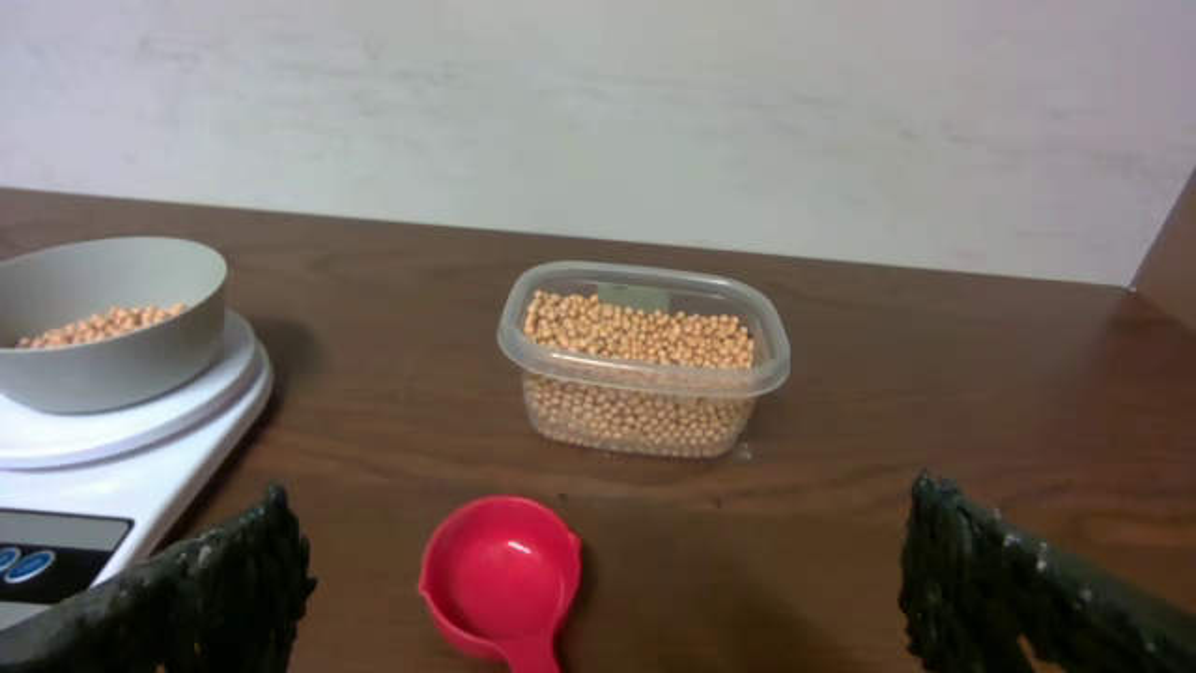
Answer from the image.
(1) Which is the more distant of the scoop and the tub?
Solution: the tub
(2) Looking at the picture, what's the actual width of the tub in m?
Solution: 0.150 m
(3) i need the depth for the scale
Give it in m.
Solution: 0.285 m
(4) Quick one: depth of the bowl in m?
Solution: 0.264 m
